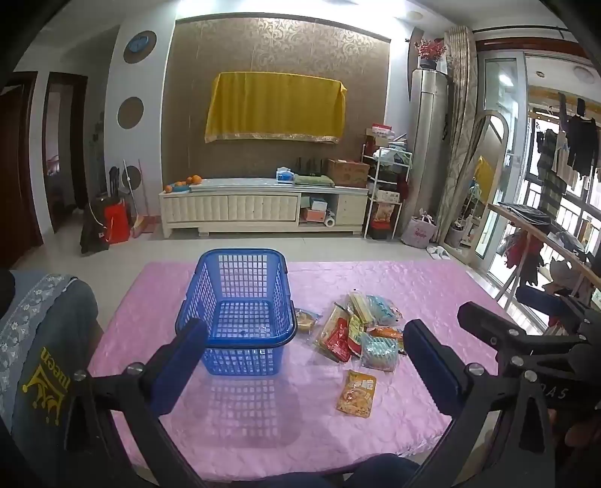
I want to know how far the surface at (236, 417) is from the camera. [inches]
Somewhere near 10.8in.

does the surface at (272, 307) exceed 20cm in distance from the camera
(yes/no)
yes

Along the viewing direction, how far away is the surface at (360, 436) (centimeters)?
About 26.1cm from the camera.

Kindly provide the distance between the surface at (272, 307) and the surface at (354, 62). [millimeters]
Approximately 2171mm.

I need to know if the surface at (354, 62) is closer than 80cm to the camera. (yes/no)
no

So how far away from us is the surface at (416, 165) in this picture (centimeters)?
Approximately 175.2cm.

